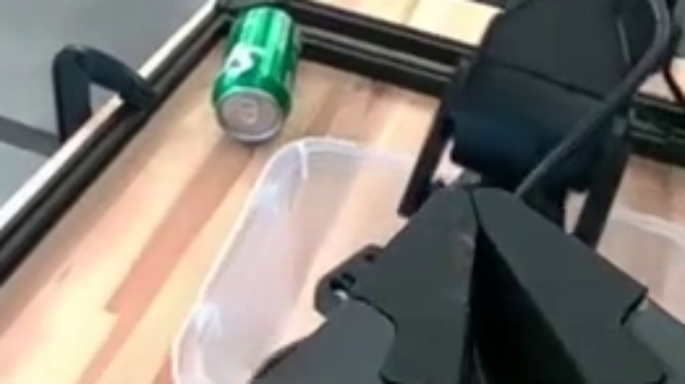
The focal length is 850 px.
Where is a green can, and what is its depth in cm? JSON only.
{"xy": [260, 61], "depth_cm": 71.4}
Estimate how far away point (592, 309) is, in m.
0.072
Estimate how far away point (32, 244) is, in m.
0.596
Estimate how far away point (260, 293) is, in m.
0.447
